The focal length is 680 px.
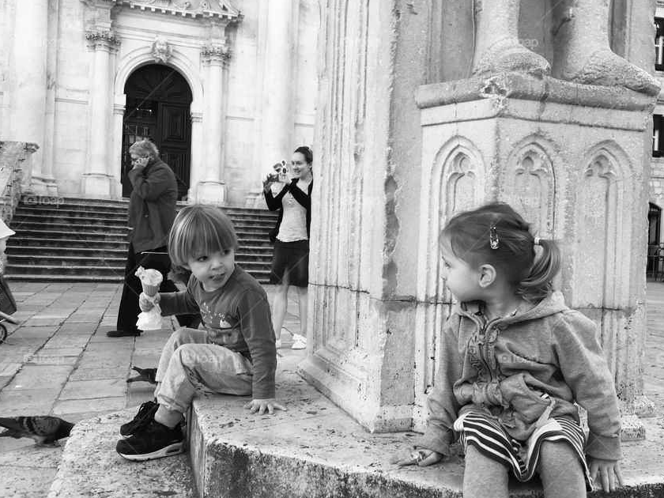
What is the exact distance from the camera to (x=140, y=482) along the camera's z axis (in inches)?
90.1

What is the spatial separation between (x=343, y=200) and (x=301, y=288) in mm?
2574

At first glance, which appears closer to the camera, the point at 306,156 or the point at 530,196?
the point at 530,196

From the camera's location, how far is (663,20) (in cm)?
2327

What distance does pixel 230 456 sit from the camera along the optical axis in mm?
2104

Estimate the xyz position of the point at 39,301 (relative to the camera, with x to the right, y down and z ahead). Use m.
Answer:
(-3.72, 0.67, 8.71)

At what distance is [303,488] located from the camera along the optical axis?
2.01 metres

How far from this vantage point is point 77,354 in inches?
205

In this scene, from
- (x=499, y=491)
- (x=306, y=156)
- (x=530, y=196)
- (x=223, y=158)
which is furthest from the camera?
(x=223, y=158)

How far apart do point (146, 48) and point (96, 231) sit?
5.33 meters

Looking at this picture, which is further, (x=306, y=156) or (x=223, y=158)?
(x=223, y=158)

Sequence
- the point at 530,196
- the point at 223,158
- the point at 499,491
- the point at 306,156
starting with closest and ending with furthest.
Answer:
the point at 499,491, the point at 530,196, the point at 306,156, the point at 223,158

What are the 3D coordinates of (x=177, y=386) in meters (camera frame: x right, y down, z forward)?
(-0.57, 0.51, 2.52)

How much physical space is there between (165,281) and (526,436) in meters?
4.60

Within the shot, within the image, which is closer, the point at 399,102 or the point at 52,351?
the point at 399,102

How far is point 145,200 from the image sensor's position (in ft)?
19.3

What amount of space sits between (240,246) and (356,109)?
11386 mm

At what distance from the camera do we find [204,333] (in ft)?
9.18

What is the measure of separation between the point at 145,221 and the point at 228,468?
4147 millimetres

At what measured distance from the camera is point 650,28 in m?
2.69

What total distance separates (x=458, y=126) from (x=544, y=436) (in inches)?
41.7

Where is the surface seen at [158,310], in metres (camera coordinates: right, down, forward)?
(-0.69, 0.24, 2.71)

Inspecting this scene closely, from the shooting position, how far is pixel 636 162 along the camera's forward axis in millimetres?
2353
